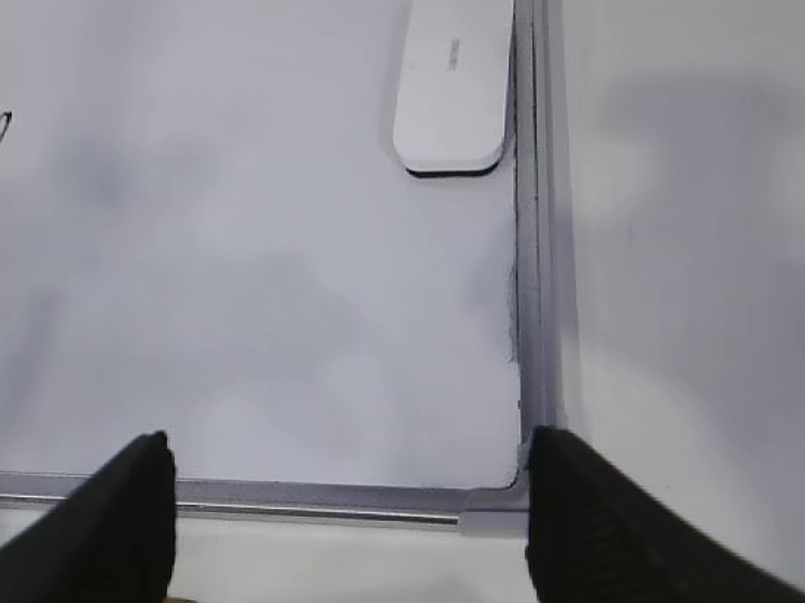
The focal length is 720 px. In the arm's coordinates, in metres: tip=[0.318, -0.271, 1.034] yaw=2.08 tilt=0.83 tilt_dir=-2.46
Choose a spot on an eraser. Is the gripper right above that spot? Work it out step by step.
Eraser: pixel (455, 84)
Where the gripper would land: (430, 565)
Error right in the image ≈ 0.030 m
Error up in the image ≈ 0.252 m
Image right, in the arm's axes = (cos(yaw), sin(yaw)) = (cos(2.08), sin(2.08)) = (-0.487, 0.873)
Image up, in the arm's axes = (-sin(yaw), cos(yaw)) = (-0.873, -0.487)
Move = error right × image right + error up × image up = 0.030 × (-0.487, 0.873) + 0.252 × (-0.873, -0.487) = (-0.235, -0.097) m
Target = tip + move = (0.318, -0.271) + (-0.235, -0.097) = (0.083, -0.368) m
Length of the move = √((-0.235)² + (-0.097)²) = 0.254 m
Lined up (within 0.02 m)? 0.254 ≥ 0.02, so no
